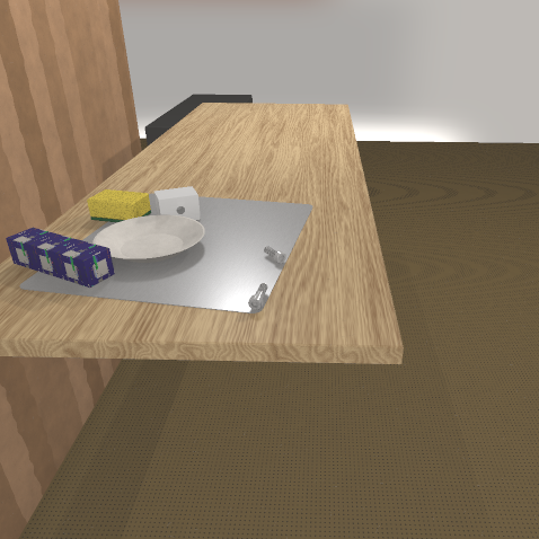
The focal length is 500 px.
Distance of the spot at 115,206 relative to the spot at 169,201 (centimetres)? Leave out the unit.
10.2

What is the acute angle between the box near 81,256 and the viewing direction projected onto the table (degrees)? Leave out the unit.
58

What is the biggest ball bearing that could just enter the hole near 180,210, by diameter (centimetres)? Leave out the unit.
1.6

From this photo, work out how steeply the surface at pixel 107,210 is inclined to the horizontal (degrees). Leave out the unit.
90

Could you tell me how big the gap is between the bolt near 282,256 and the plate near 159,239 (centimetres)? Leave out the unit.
10.2

